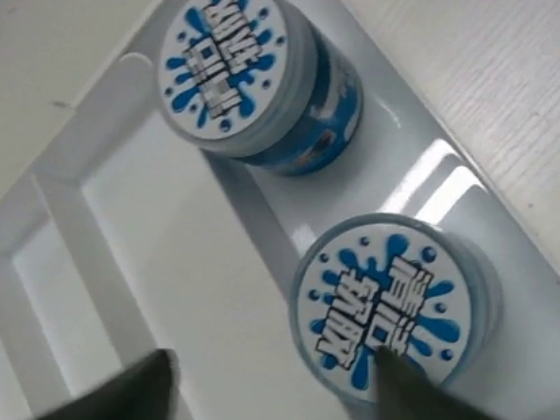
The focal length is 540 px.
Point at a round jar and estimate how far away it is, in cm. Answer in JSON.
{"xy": [256, 88], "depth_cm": 19.1}
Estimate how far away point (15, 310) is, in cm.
34.0
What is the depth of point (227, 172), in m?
0.259
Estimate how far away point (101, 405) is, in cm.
9.9
